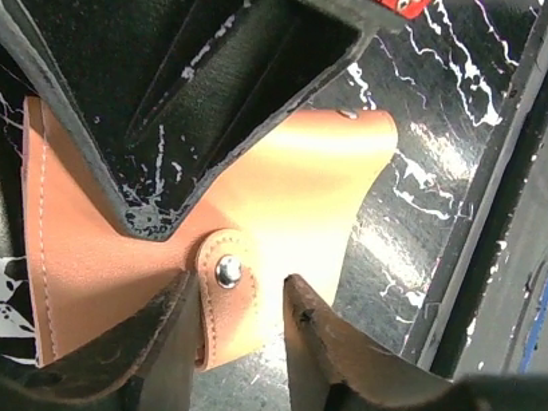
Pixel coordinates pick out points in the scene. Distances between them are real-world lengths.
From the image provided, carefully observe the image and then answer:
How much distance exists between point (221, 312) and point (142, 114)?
0.070 metres

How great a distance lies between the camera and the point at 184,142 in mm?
114

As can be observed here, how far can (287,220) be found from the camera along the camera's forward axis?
0.161 m

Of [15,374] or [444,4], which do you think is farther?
[444,4]

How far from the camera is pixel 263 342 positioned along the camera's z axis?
168 mm

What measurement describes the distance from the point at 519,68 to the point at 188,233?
0.231 metres

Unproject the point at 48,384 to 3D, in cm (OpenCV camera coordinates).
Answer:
(-3.1, 2.5, 7.0)

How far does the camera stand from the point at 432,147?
0.243m

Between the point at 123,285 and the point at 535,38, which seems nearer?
the point at 123,285

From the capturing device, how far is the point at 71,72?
3.64 inches

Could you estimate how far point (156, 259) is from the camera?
14.0 centimetres

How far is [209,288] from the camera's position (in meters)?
0.148

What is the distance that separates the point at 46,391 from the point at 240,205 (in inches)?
3.50

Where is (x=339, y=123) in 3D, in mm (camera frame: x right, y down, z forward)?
(19, -23, 152)

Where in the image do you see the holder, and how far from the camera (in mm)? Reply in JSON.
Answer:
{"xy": [97, 255], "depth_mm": 131}

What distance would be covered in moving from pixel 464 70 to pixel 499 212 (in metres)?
0.083

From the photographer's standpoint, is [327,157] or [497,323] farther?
[497,323]

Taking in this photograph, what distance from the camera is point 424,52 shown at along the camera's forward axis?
0.236 metres
